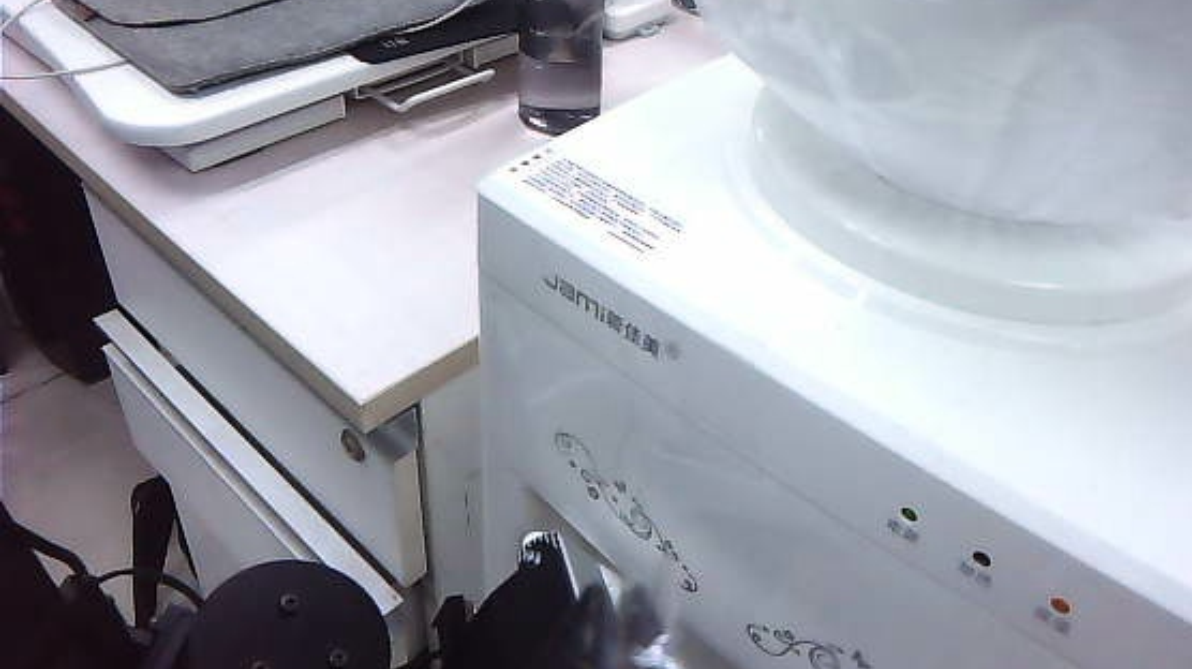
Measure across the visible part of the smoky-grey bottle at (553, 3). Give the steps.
Real size ≈ 7.0 cm
Edge pixels: (517, 3), (605, 3)
Size in the image = 605 − 517 = 88 px
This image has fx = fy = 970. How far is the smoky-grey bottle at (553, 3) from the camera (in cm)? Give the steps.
Depth = focal length × real size / size in the image = 970 × 7.0 / 88 = 77.2 cm
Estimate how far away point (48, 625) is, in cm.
31.1
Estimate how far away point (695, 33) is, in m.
1.037
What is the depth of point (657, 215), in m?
0.376
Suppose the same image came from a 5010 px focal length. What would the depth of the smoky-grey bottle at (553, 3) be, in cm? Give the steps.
Depth = focal length × real size / size in the image = 5010 × 7.0 / 88 = 398.5 cm
